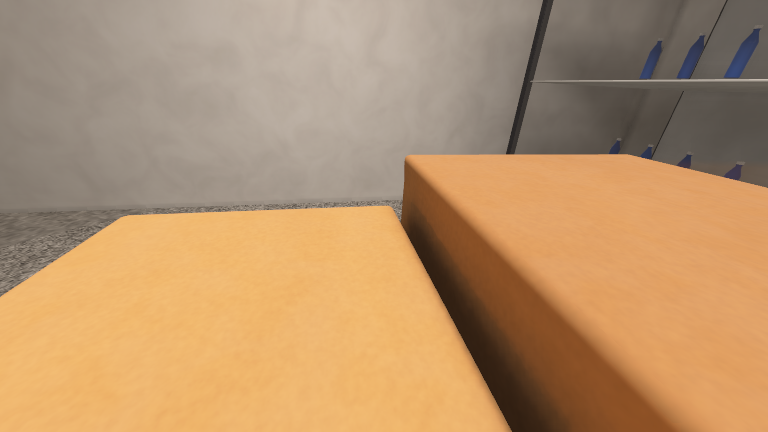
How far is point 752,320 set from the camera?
0.414 feet

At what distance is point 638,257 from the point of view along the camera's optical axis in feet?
0.56

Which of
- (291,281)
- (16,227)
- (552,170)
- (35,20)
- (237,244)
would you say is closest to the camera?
(291,281)

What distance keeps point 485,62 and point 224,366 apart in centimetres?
310.4

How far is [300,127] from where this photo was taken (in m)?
2.55

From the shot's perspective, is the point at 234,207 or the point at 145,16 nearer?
the point at 145,16

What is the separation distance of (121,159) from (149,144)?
287 millimetres

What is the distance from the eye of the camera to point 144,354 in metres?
0.16

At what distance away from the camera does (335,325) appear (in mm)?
187

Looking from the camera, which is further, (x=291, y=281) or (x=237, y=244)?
(x=237, y=244)

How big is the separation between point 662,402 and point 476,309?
124mm

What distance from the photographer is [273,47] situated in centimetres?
224.0

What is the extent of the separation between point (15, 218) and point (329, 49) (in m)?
3.07

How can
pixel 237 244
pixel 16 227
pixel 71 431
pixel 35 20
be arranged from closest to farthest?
pixel 71 431
pixel 237 244
pixel 35 20
pixel 16 227

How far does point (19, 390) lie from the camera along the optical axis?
5.53 inches

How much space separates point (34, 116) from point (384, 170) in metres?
2.90

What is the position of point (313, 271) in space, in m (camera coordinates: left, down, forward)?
(0.063, 0.049, 0.239)

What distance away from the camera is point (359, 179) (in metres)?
2.88

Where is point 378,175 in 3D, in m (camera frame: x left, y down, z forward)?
(0.059, -0.436, 2.904)

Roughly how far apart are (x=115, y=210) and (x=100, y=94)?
102.8 centimetres

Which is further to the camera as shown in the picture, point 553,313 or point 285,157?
point 285,157

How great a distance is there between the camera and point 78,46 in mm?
2012

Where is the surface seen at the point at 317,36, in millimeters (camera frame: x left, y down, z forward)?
(559, -1508, 2264)
